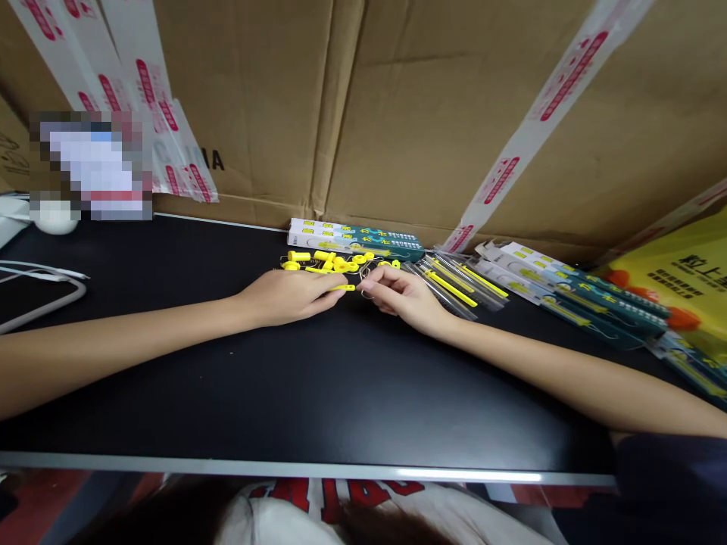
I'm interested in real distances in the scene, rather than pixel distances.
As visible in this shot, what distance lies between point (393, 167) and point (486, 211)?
0.603 ft

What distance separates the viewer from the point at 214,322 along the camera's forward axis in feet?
0.701

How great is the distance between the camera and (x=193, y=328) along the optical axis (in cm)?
20.1

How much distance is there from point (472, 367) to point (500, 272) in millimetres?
228

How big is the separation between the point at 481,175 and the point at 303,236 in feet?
0.916

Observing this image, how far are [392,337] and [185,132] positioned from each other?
416 mm

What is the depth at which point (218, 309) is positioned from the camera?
219mm

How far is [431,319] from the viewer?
0.265 metres

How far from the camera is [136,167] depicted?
1.095ft

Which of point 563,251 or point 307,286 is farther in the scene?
point 563,251

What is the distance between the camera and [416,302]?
26.5cm

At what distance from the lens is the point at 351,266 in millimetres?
369

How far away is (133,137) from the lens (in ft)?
1.082

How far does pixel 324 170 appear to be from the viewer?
1.152ft

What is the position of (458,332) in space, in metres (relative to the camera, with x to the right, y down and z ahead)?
(0.096, 0.083, 0.267)

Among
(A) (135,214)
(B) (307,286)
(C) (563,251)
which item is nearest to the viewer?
(B) (307,286)

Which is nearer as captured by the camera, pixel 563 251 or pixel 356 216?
pixel 356 216

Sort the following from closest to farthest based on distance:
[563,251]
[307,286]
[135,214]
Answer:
1. [307,286]
2. [135,214]
3. [563,251]

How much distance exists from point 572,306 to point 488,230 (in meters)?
0.191

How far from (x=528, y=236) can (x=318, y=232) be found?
0.372 meters

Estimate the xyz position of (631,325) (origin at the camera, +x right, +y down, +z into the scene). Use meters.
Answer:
(0.342, 0.092, 0.366)

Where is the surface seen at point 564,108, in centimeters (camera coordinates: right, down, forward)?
(22.3, -24.4, 31.9)
